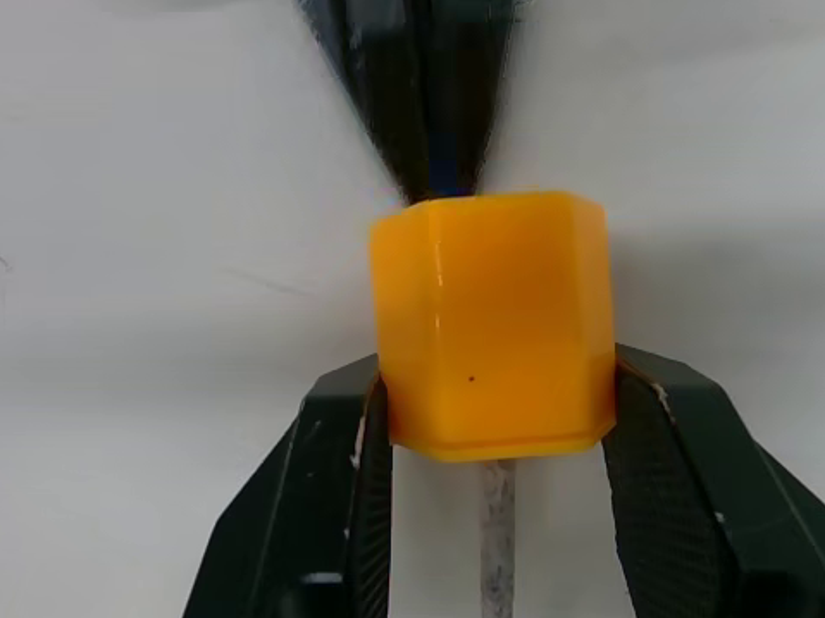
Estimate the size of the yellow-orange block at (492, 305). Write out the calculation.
Physical span ≈ 3.1 cm
Endpoints: (484, 197), (505, 457)
Apparent span = √((505 − 484)² + (457 − 197)²) = 261 px
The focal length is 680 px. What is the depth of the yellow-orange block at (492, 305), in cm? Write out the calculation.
Depth = focal length × physical span / apparent span = 680 × 3.1 / 261 = 8.1 cm
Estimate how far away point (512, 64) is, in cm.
11.0
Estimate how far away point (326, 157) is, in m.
0.111
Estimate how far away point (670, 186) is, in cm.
11.1
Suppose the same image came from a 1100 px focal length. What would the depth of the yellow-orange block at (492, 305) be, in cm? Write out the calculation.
Depth = focal length × physical span / apparent span = 1100 × 3.1 / 261 = 13.1 cm
